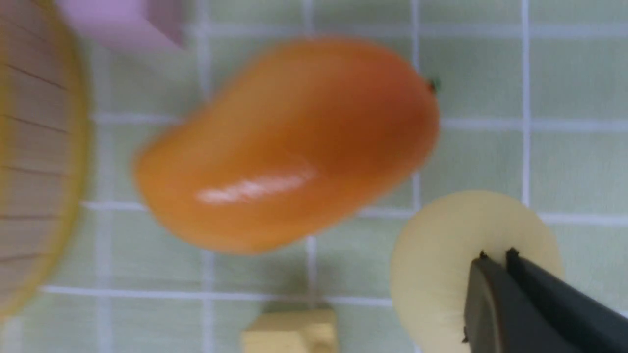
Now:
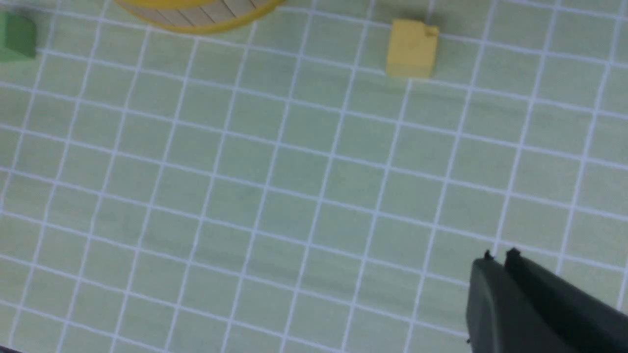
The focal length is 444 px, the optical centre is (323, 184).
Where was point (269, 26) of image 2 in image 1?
[37, 328]
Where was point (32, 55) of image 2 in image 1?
out of view
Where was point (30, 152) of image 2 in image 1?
out of view
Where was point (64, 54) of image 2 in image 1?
out of view
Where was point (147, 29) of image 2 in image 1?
out of view
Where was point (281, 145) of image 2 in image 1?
out of view
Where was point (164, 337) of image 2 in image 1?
out of view
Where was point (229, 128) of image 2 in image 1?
out of view
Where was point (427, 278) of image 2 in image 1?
out of view
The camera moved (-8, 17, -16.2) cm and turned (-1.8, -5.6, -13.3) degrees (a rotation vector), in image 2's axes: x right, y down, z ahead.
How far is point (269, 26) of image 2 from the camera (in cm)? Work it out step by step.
Match in image 1: (37, 328)
Lens distortion: small
With the camera's turn undone = (37, 328) rotated by (1.8, 5.6, 13.3) degrees = (75, 245)
Disparity in y = 245 - 26 = 219 px
Pixels from centre = 245 - 184 = 61 px
Depth = (focal length * move down - pixels from centre * move ahead) / disparity = (444 * 17 - 61 * (-16.2)) / 219 = (7548 - (-988.2)) / 219 = 8536.2 / 219 = 39.0 cm
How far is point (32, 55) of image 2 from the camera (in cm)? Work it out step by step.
Match in image 1: out of view, so can't triangulate
Depth ~ 42.7 cm
